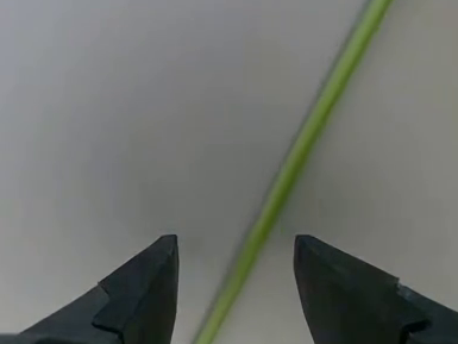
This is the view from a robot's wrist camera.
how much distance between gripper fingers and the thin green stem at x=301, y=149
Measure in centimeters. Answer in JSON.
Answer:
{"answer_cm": 3.4}
